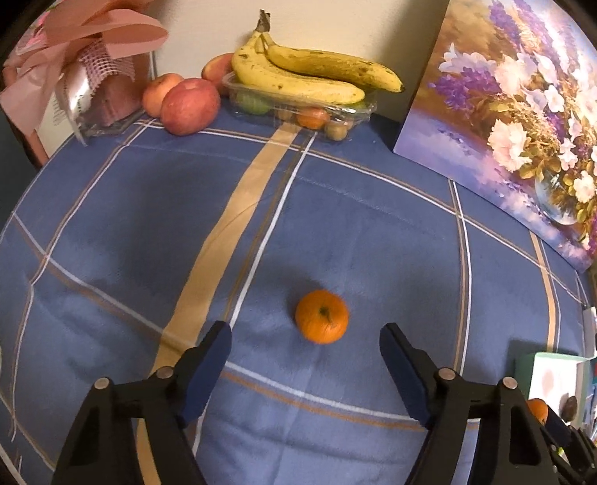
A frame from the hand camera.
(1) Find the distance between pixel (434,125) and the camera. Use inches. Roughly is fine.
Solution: ~9 inches.
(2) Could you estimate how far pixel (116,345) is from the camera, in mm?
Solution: ~132 millimeters.
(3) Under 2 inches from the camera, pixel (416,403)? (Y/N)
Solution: N.
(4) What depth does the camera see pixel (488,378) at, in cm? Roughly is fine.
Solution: ~15 centimeters.
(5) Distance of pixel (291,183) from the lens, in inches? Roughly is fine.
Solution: ~9 inches.
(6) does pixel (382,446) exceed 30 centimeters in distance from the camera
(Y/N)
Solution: N.
